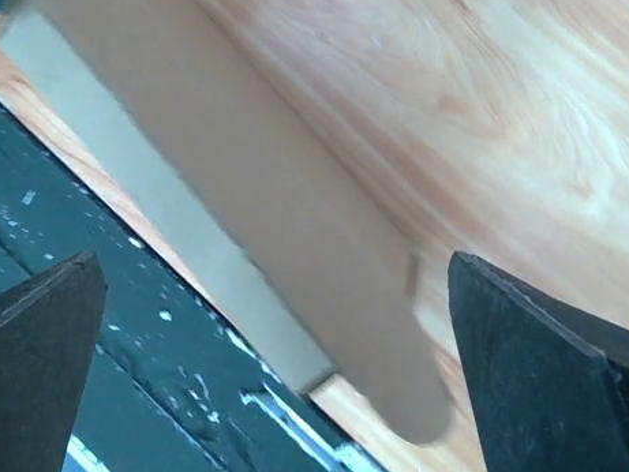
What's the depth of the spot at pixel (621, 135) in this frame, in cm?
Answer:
27.2 centimeters.
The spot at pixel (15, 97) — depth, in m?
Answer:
0.321 meters.
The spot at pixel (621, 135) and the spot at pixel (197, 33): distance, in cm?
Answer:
20.1 centimeters.
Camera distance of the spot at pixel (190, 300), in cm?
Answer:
32.2 centimeters.
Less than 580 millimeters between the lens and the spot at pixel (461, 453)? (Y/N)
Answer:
Y.
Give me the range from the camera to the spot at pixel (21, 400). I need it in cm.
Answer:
10.1 centimeters.
